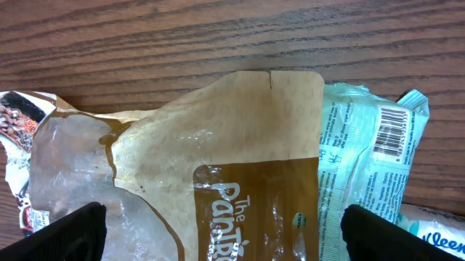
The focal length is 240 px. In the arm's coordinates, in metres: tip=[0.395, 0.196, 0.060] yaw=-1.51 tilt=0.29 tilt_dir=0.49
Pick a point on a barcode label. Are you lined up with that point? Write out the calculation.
Barcode label: at (394, 115)
Spot straight below the gripper: (235, 195)
Error right in the image ≈ 0.079 m
Error up in the image ≈ 0.037 m
Image right, in the arm's axes = (cos(yaw), sin(yaw)) = (cos(-1.51), sin(-1.51)) = (0.061, -0.998)
Image up, in the arm's axes = (-sin(yaw), cos(yaw)) = (0.998, 0.061)
Move = error right × image right + error up × image up = 0.079 × (0.061, -0.998) + 0.037 × (0.998, 0.061) = (0.042, -0.077) m
Target = tip + move = (0.395, 0.196) + (0.042, -0.077) = (0.437, 0.119) m
Distance to move = √(0.042² + (-0.077)²) = 0.088 m
Lined up (within 0.02 m)? 0.088 ≥ 0.02, so no
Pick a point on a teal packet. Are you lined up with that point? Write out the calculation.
Teal packet: at (372, 125)
Spot straight below the gripper: (235, 195)
Error right in the image ≈ 0.068 m
Error up in the image ≈ 0.032 m
Image right, in the arm's axes = (cos(yaw), sin(yaw)) = (cos(-1.51), sin(-1.51)) = (0.061, -0.998)
Image up, in the arm's axes = (-sin(yaw), cos(yaw)) = (0.998, 0.061)
Move = error right × image right + error up × image up = 0.068 × (0.061, -0.998) + 0.032 × (0.998, 0.061) = (0.036, -0.066) m
Target = tip + move = (0.395, 0.196) + (0.036, -0.066) = (0.431, 0.130) m
Distance to move = √(0.036² + (-0.066)²) = 0.075 m
Lined up (within 0.02 m)? 0.075 ≥ 0.02, so no
